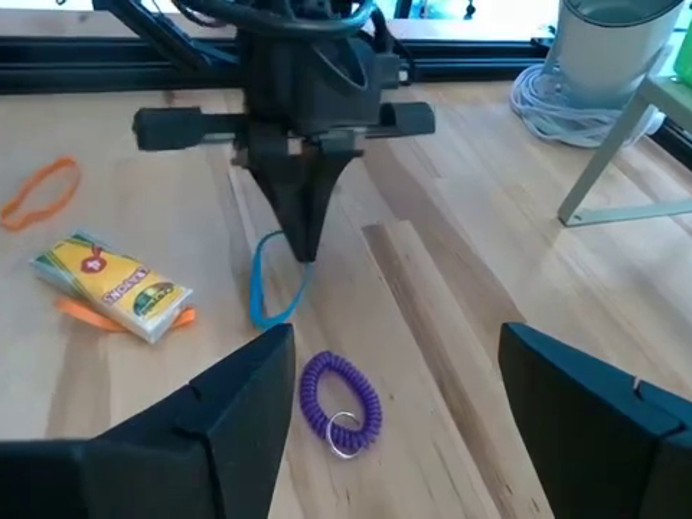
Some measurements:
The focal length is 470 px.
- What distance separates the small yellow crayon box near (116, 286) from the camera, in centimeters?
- 28.6 cm
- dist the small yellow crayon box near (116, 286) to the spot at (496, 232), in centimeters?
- 29.1 cm
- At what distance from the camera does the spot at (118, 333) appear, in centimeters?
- 28.2 cm
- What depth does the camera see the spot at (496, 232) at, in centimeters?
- 39.3 cm
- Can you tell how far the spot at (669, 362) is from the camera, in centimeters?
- 32.3 cm
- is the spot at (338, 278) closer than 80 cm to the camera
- Yes
